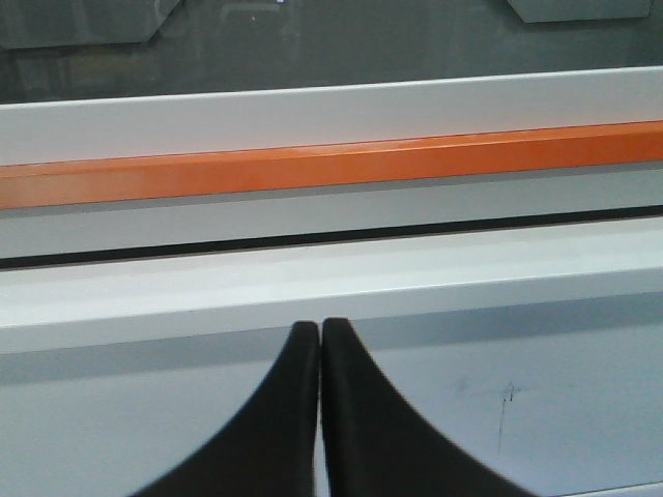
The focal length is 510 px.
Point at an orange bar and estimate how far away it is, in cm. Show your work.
Location: (333, 166)
Endpoints: (330, 145), (332, 184)
Apparent span = √((332 - 330)² + (184 - 145)²) = 39 px
Physical span ≈ 2.5 cm
Depth = focal length × physical span / apparent span = 510 × 2.5 / 39 = 32.7 cm
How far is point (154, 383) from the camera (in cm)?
32.2
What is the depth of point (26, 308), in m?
0.303
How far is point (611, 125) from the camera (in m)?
0.342
